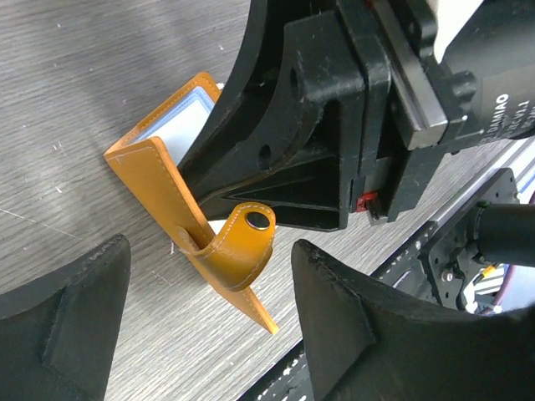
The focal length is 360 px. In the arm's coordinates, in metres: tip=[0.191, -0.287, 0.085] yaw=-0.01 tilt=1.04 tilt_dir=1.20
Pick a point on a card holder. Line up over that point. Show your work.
Card holder: at (229, 255)
Going straight down, the gripper lands at: (209, 246)
Error right in the image ≈ -0.004 m
Error up in the image ≈ -0.002 m
Image right, in the arm's axes = (cos(yaw), sin(yaw)) = (cos(-0.01), sin(-0.01)) = (1.000, -0.010)
Image up, in the arm's axes = (-sin(yaw), cos(yaw)) = (0.010, 1.000)
Move = error right × image right + error up × image up = -0.004 × (1.000, -0.010) + (-0.002) × (0.010, 1.000) = (-0.004, -0.002) m
Goal = tip + move = (0.191, -0.287) + (-0.004, -0.002) = (0.187, -0.289) m
Length of the move = √((-0.004)² + (-0.002)²) = 0.004 m
Lined up before moving (within 0.02 m)? 0.004 < 0.02, so yes
